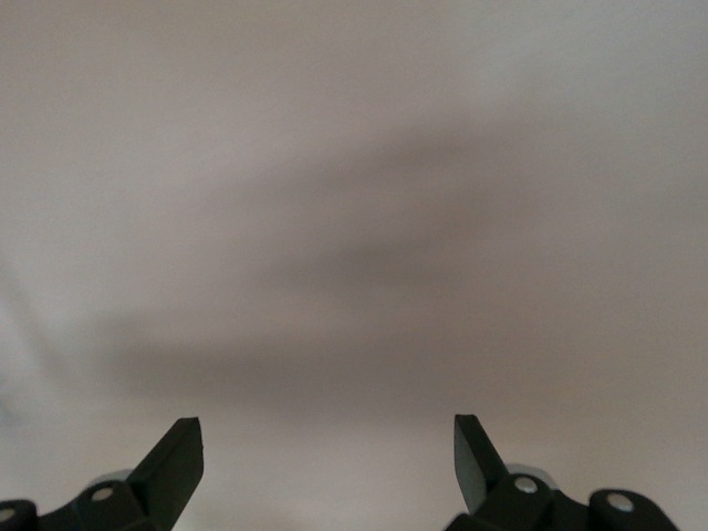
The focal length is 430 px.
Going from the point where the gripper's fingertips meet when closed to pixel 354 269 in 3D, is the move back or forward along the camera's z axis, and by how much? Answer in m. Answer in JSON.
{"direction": "forward", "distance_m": 0.246}

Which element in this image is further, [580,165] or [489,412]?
[489,412]

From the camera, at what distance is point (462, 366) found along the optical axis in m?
0.411

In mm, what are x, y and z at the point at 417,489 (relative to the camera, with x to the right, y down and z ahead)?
(69, 252, 482)

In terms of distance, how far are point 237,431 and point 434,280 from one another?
0.346 metres

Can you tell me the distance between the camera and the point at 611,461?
0.397m

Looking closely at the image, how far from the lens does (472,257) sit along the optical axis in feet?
1.212

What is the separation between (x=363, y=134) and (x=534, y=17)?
0.481 feet

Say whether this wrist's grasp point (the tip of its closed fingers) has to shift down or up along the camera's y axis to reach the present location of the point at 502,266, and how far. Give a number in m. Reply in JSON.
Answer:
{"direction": "up", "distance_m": 0.061}

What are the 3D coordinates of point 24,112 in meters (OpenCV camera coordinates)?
(-0.366, -0.171, 0.467)

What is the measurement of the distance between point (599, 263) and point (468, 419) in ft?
0.832

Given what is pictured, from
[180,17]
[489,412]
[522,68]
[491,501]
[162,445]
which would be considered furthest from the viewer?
[489,412]

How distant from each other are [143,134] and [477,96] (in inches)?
12.83

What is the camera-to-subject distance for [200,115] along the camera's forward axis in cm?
40.2

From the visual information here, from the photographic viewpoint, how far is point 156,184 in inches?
17.65

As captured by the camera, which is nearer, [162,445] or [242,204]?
[162,445]

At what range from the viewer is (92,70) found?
42.0 centimetres

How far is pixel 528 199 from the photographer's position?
33.9 cm

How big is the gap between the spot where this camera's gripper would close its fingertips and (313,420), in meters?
0.361

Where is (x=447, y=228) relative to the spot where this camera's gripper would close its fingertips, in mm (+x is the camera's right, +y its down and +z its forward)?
(88, -93, 202)

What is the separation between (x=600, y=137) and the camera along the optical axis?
0.998ft

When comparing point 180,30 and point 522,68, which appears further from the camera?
point 180,30

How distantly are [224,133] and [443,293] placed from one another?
0.253 m

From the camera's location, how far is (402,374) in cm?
43.7

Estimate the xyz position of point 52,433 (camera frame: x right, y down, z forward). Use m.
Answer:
(-0.511, 0.279, 0.712)

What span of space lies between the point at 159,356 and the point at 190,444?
0.454 meters

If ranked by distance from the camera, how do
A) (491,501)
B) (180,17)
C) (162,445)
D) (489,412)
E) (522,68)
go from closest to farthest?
(491,501) < (162,445) < (522,68) < (180,17) < (489,412)
